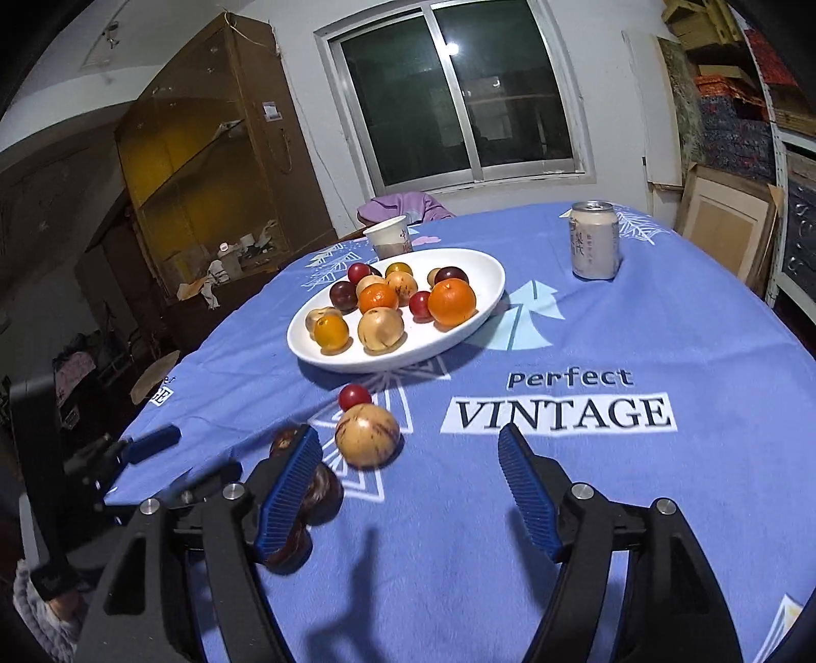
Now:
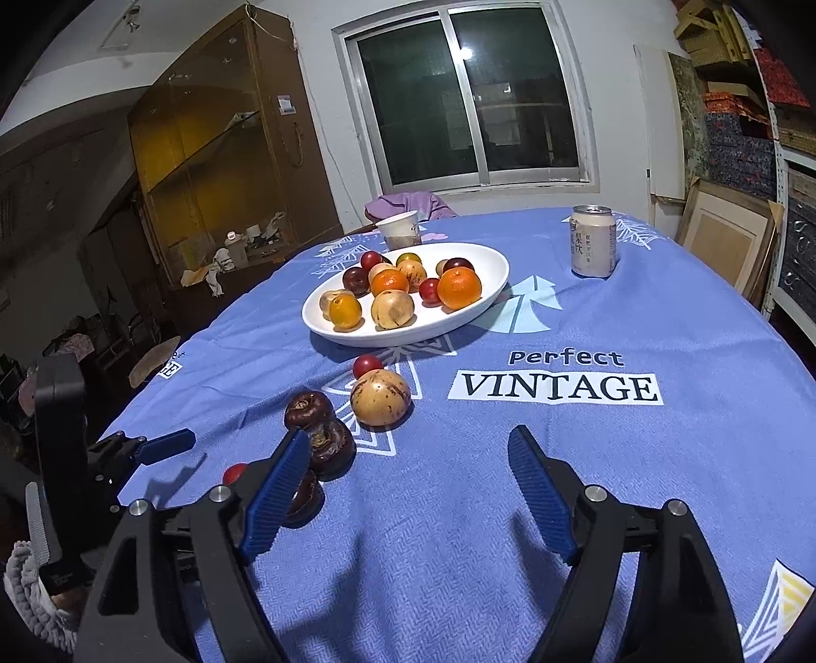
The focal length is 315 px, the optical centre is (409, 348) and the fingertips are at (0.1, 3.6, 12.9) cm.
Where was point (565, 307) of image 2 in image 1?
[567, 317]
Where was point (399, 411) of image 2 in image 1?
[387, 450]
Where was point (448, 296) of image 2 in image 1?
[439, 312]
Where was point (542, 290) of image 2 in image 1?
[542, 299]
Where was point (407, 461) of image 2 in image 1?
[396, 508]
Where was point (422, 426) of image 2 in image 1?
[413, 465]
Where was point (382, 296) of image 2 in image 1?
[368, 315]
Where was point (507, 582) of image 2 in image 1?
[499, 640]
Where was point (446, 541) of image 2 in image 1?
[436, 602]
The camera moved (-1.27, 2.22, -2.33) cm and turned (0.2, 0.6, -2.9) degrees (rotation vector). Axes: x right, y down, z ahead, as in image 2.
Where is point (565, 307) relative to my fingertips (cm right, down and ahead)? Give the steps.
Match in image 1: (567, 317)
Lens distortion: too large to triangulate
Estimated depth: about 30.9 cm
Right of the camera: about 16.8 cm
Down from the camera: about -4.4 cm
From the fingertips = (right, down, depth) - fingertips = (16.8, -4.4, 30.9) - (0.1, 3.6, 12.9) = (16.7, -8.0, 18.0) cm
If I closed now, would that point be between the fingertips? no
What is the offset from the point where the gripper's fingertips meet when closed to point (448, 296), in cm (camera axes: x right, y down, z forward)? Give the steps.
Match in image 1: (439, 312)
Lens distortion: small
Without the rotation = (439, 312) rotated by (-0.2, -0.6, 2.9) degrees = (437, 315)
Shift in y = 315 - 296 = 19 px
Pixels from centre = 315 - 348 = -33 px
Depth = (focal length * move down - pixels from centre * move ahead) / shift = (315 * 2.22 - (-33) * (-2.33)) / 19 = (699.3 - 76.89) / 19 = 622.41 / 19 = 32.8 cm
Right of the camera = (x - centre x) * depth / focal length = (448 - 409) * 32.8 / 315 = 4.1 cm
Down from the camera = (y - centre y) * depth / focal length = (296 - 348) * 32.8 / 315 = -5.4 cm
From the fingertips = (right, down, depth) - fingertips = (4.1, -5.4, 32.8) - (0.1, 3.6, 12.9) = (4.0, -9.0, 19.9) cm
If I closed now, would that point be between the fingertips? no
